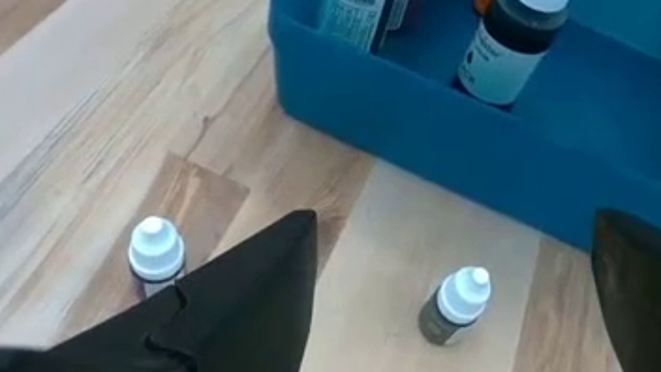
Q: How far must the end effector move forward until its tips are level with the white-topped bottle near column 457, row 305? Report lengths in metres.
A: About 0.097m along the axis.
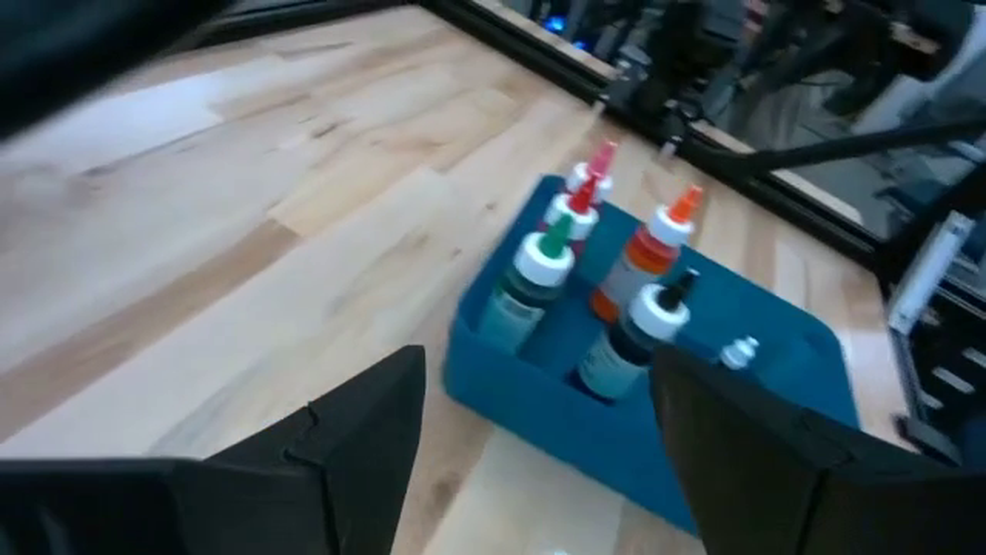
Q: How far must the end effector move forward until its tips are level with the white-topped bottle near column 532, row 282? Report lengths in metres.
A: About 0.156m along the axis.
